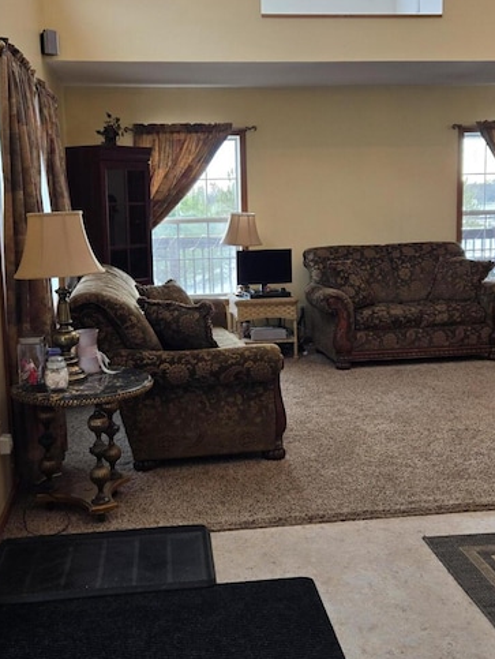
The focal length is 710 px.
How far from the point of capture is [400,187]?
678cm

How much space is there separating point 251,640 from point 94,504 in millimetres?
1155

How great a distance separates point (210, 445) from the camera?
366cm

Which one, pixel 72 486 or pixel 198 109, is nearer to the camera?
pixel 72 486

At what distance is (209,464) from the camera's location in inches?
147

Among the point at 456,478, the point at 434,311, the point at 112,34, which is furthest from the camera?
the point at 434,311

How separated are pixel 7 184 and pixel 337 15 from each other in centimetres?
299

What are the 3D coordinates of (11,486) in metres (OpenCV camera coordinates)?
(-1.10, 0.73, 3.34)

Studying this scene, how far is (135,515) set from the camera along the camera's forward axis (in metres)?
3.18

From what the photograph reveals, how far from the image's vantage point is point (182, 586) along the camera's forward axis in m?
2.59

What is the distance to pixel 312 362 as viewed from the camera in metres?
6.22

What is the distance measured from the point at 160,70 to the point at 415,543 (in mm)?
4067

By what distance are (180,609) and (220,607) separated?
0.44 feet

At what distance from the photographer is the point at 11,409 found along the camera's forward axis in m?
3.32

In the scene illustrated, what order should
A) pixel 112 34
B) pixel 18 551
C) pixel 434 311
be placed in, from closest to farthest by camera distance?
1. pixel 18 551
2. pixel 112 34
3. pixel 434 311

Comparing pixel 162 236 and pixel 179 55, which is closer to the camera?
pixel 179 55

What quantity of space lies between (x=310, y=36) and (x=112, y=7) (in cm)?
143

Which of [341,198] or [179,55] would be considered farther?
[341,198]

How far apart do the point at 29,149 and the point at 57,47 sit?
178 cm

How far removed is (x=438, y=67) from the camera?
5.56 m

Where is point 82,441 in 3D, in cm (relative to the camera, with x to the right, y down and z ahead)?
(-97, 65, 420)

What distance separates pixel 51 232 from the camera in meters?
3.03

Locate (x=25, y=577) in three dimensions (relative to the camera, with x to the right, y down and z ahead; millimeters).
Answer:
(-822, 914, 2670)
